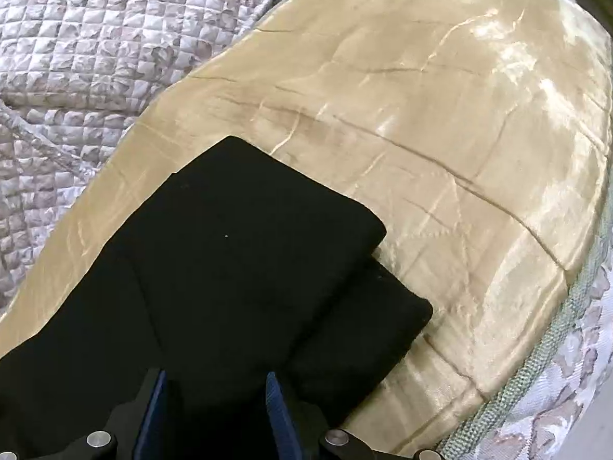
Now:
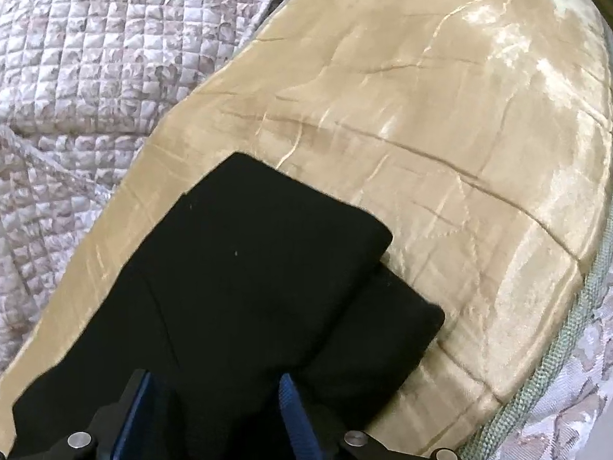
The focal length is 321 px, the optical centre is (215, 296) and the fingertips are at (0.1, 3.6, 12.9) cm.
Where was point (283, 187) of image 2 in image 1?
[277, 176]
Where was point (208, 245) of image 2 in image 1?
[198, 225]
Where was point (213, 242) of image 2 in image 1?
[204, 223]
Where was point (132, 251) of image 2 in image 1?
[115, 228]
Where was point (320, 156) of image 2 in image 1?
[315, 148]
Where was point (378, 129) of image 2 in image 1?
[375, 127]
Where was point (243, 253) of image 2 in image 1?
[236, 240]
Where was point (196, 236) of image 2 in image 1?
[186, 216]
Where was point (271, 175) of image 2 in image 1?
[265, 161]
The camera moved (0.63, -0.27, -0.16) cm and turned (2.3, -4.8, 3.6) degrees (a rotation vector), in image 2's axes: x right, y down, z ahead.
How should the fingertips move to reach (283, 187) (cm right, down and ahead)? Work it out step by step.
Match in image 1: (277, 176)
Lens distortion: small
With the camera's turn undone = (277, 176) rotated by (-2.3, 4.8, -3.6) degrees = (297, 184)
Shift in x = 297 − 283 = 14 px
Pixels from centre = 297 − 215 = 82 px
Depth = (focal length × move right − pixels from centre × move ahead) / shift = (321 × 0.63 − 82 × (-0.16)) / 14 = (202.23 − (-13.12)) / 14 = 215.35 / 14 = 15.4 cm
Right of the camera ≈ 3.5 cm
Down from the camera ≈ -5.6 cm
From the fingertips = (right, down, depth) − fingertips = (3.5, -5.6, 15.4) − (0.1, 3.6, 12.9) = (3.4, -9.2, 2.5) cm
Would closing now pinch that exact spot? no
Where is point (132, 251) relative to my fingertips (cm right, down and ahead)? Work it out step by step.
Match in image 1: (115, 228)
Lens distortion: small
With the camera's turn undone = (115, 228) rotated by (-2.3, 4.8, -3.6) degrees = (141, 248)
Shift in x = 141 − 132 = 9 px, too small to triangulate
Depth ≈ 30.7 cm
Right of the camera ≈ -8.1 cm
Down from the camera ≈ -4.5 cm
From the fingertips = (right, down, depth) − fingertips = (-8.1, -4.5, 30.7) − (0.1, 3.6, 12.9) = (-8.2, -8.1, 17.8) cm
Would closing now pinch that exact spot? no
